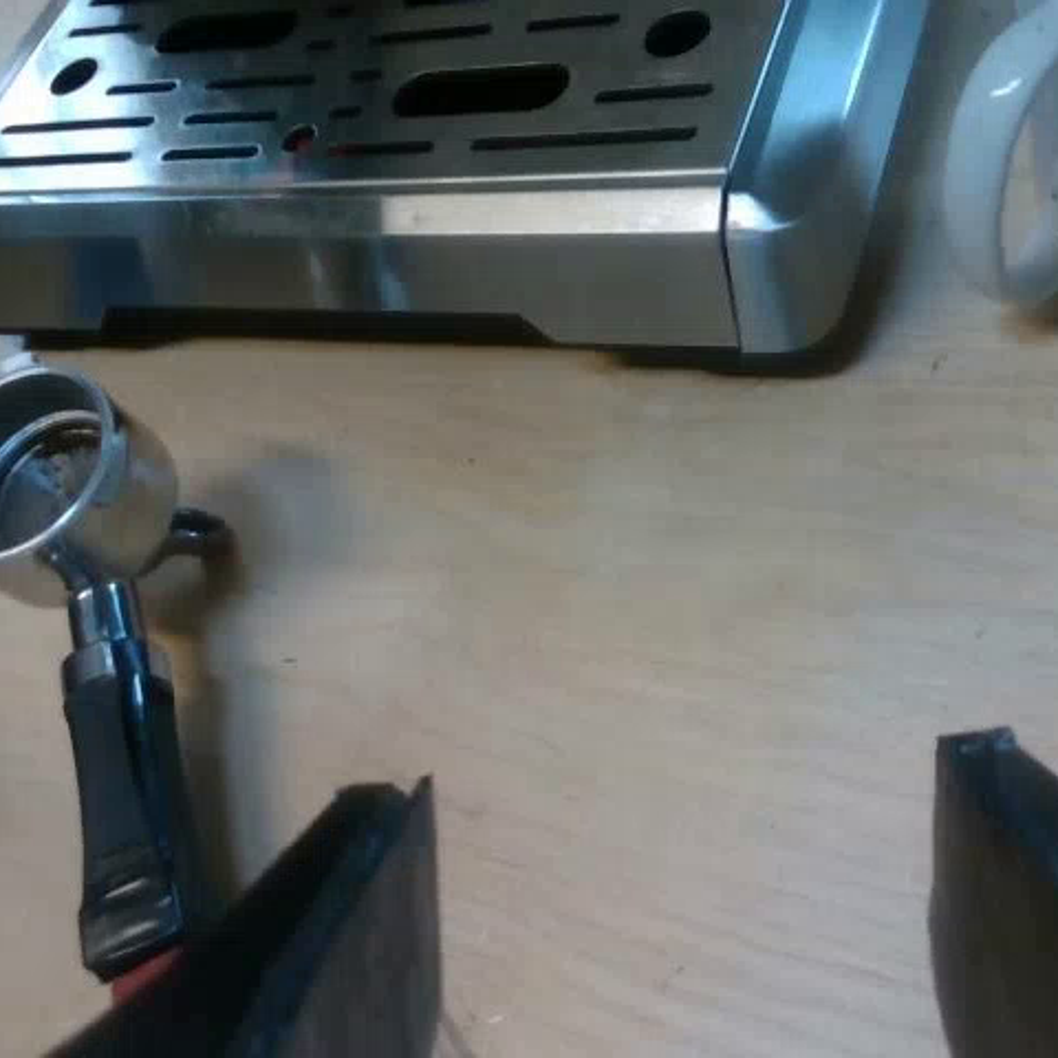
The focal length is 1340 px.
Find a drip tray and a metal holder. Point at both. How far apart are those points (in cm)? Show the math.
Drip tray: pixel (583, 170), depth ≈ 35.0 cm
Metal holder: pixel (49, 490), depth ≈ 36.7 cm
Difference across the image ≈ 16.7 cm
Depth difference = 36.7 - 35.0 = 1.7 cm
Straight-line distance = √(difference across the image² + depth difference²) = √(16.7² + 1.7²) = 16.8 cm
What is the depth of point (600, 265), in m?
0.352
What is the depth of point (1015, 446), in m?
0.335
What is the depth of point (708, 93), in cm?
35.4
